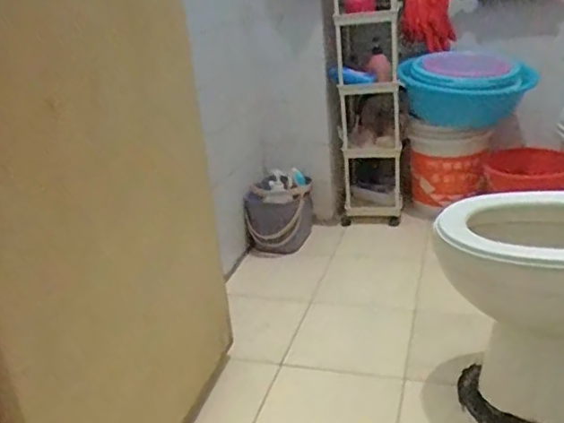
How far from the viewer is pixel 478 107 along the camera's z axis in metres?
2.01

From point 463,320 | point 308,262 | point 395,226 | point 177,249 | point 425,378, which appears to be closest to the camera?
point 177,249

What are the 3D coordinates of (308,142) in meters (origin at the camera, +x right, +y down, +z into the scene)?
(0.093, -0.246, 2.073)

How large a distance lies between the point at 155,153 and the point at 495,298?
748mm

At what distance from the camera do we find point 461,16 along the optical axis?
6.720 feet

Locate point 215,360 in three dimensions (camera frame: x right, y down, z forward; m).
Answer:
(-0.151, 0.341, 1.320)

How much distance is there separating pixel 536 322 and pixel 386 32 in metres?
1.15

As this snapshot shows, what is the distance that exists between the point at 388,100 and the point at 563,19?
2.014ft

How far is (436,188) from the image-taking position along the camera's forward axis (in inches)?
82.38

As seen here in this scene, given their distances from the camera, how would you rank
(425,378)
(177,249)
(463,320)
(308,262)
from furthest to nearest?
(308,262) > (463,320) > (425,378) > (177,249)

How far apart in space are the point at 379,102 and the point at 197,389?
48.05 inches

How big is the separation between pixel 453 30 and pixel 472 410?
1385 mm

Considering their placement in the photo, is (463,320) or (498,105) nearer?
(463,320)

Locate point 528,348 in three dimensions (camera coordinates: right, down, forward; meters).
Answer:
(0.508, 0.282, 1.193)

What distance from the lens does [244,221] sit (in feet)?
6.59

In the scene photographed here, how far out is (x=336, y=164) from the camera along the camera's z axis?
84.20 inches

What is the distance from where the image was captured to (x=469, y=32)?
6.772ft

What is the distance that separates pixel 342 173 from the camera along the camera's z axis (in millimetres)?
2121

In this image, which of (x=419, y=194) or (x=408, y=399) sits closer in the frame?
(x=408, y=399)

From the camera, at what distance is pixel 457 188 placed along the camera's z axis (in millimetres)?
2082

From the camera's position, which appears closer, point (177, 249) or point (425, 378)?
point (177, 249)

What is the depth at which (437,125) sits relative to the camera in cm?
205.1

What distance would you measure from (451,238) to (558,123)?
1077 mm
